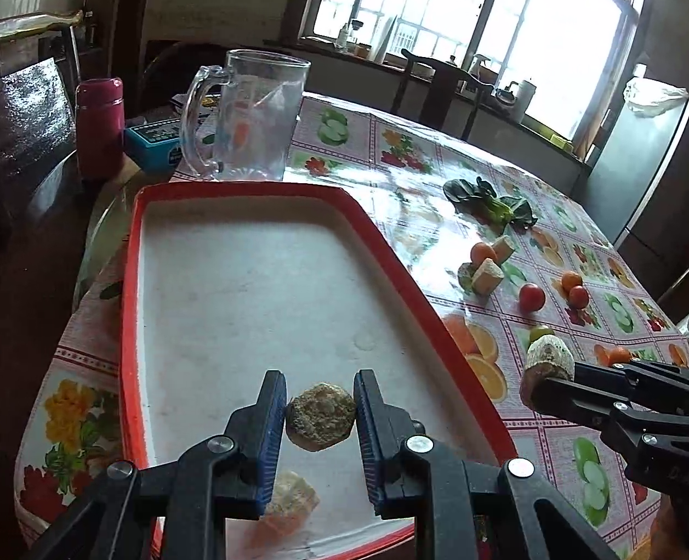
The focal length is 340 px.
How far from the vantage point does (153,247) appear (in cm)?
24.0

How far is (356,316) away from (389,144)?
0.35m

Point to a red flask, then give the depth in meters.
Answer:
(101, 120), 0.296 meters

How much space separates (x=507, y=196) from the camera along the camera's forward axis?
553mm

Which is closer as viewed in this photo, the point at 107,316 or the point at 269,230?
the point at 107,316

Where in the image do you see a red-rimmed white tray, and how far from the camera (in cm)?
(248, 284), 24.5 cm

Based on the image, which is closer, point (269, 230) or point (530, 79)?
point (269, 230)

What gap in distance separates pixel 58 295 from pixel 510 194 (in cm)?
67.6

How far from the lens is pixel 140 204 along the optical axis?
0.24m

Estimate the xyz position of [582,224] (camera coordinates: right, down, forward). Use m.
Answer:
(0.530, -0.128, 0.607)

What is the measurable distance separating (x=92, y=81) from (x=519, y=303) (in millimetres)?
573

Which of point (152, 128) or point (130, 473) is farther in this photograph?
point (152, 128)

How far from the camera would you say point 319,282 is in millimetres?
271

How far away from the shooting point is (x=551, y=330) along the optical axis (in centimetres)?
30.6

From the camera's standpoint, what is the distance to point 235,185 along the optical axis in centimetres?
29.3

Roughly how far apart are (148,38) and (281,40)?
0.73 m

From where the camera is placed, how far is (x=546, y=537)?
0.158 ft

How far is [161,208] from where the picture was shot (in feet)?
0.86

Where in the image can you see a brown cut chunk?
[320,416]

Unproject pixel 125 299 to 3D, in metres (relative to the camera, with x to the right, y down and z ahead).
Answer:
(-0.127, 0.011, 0.167)
